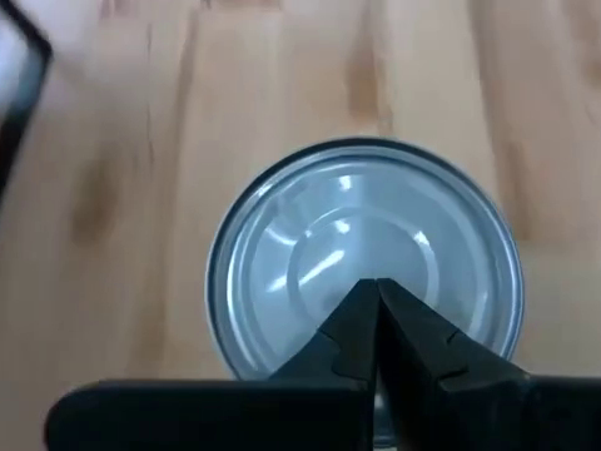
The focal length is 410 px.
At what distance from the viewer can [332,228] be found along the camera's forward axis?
119 mm

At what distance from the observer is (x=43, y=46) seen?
0.581ft

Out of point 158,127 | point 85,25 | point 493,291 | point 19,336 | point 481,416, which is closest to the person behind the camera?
point 481,416

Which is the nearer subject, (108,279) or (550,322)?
(550,322)

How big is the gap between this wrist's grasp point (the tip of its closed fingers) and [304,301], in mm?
21

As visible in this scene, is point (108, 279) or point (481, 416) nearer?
point (481, 416)

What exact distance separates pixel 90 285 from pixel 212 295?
47mm

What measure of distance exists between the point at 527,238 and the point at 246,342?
95 millimetres

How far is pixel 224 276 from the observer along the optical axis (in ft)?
0.40

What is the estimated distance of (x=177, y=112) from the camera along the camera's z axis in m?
0.16

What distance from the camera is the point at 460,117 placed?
14.4 cm

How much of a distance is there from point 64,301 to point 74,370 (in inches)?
0.88

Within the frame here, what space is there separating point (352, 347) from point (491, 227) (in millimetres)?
69

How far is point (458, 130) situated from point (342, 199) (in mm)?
57

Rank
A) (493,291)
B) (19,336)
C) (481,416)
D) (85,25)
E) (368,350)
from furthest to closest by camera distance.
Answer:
(85,25) > (19,336) > (493,291) > (368,350) > (481,416)

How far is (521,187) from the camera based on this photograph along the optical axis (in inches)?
5.21

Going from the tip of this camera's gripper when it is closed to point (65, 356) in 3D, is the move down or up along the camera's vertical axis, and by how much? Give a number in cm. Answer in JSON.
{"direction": "down", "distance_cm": 2.0}

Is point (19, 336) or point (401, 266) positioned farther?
point (19, 336)

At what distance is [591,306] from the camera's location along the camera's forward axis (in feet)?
0.38

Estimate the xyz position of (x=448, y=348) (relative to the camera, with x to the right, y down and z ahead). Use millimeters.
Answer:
(25, 20, 65)

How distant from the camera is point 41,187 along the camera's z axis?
15.3 centimetres

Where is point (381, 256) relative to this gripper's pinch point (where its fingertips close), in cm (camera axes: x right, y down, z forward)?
(0.2, -1.1, 0.7)

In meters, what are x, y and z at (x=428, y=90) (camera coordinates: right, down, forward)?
(0.049, -0.051, 0.150)

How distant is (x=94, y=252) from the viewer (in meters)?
0.14

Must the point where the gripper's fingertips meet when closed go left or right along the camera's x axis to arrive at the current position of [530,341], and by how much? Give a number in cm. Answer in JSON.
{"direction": "right", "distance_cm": 4.7}

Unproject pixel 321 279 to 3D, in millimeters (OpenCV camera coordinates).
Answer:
(6, 16, 116)

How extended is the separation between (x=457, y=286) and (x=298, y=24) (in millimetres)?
124
